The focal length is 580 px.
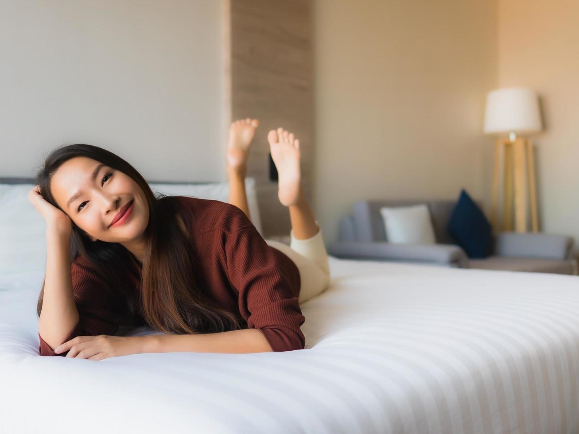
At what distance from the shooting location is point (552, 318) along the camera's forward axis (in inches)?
55.0

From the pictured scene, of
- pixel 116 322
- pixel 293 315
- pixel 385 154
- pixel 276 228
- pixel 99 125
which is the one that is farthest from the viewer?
pixel 385 154

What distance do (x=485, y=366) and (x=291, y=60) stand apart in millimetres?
2723

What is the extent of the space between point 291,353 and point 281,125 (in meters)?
2.47

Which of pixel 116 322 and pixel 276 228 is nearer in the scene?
pixel 116 322

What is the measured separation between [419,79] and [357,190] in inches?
42.1

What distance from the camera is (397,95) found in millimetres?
4249

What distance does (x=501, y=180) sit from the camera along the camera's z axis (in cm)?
487

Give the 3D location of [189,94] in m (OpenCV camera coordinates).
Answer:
(-0.54, -0.66, 3.08)

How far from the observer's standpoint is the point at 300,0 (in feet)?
11.6

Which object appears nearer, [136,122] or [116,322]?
[116,322]

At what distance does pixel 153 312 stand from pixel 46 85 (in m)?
1.65

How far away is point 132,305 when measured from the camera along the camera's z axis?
4.79 feet

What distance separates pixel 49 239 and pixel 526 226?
14.6ft

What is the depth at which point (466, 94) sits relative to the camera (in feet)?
15.7

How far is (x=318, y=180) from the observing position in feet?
12.4

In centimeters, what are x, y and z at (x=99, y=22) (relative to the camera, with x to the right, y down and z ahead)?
(-91, -93, 273)

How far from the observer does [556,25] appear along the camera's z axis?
15.6 feet

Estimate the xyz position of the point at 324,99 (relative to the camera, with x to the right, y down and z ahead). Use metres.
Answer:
(0.23, -0.77, 3.77)

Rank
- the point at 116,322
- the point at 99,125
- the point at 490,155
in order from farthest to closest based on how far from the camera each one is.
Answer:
1. the point at 490,155
2. the point at 99,125
3. the point at 116,322

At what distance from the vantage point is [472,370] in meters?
1.06

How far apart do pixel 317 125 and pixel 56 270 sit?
8.88 ft

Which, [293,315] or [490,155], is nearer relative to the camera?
[293,315]
